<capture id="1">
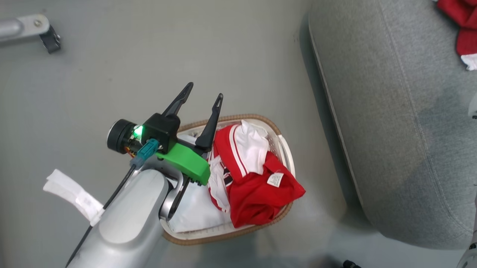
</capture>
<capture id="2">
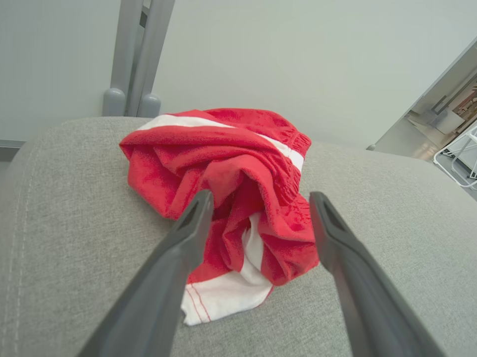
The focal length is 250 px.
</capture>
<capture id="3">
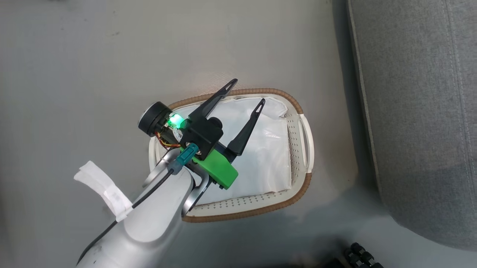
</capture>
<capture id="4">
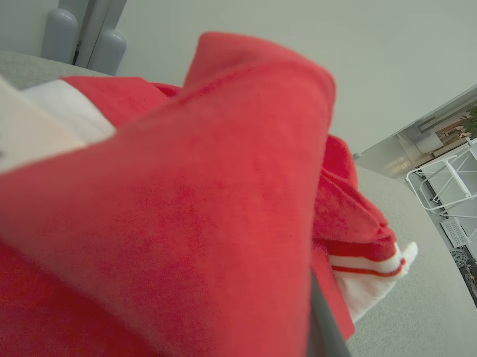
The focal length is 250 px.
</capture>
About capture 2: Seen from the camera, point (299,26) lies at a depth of 19.9 inches.
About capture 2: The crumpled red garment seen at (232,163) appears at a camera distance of 5.1 inches.
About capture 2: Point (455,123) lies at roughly 120.9 inches from the camera.
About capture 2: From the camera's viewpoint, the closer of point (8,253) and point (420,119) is point (8,253).
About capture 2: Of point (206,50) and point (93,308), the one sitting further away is point (206,50).
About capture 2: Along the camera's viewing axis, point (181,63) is 19.2 inches out.
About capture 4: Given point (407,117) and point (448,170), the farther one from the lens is point (448,170).
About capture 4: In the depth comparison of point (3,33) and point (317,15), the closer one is point (3,33).
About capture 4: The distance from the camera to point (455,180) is 79.7 inches.
